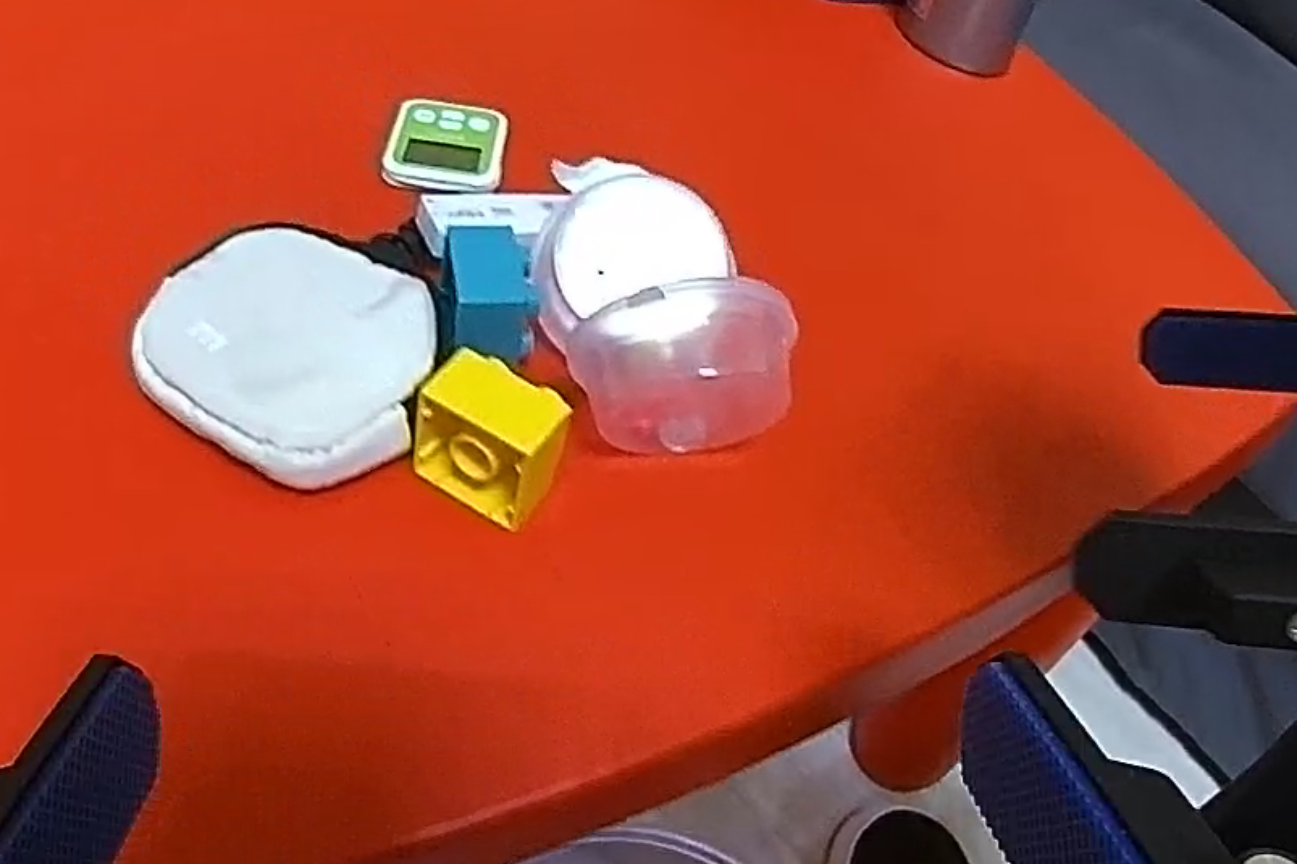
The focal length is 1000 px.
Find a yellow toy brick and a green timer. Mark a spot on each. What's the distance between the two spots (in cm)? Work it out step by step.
Yellow toy brick: at (490, 436), depth ≈ 23.5 cm
Green timer: at (446, 146), depth ≈ 33.9 cm
Difference across the image ≈ 10.0 cm
Depth difference = 33.9 - 23.5 = 10.4 cm
Distance = √(difference across the image² + depth difference²) = √(10.0² + 10.4²) = 14.4 cm
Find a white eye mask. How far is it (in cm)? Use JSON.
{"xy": [293, 349], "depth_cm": 25.4}
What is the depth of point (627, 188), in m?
0.279
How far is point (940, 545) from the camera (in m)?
0.266
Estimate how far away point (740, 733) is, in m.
0.227
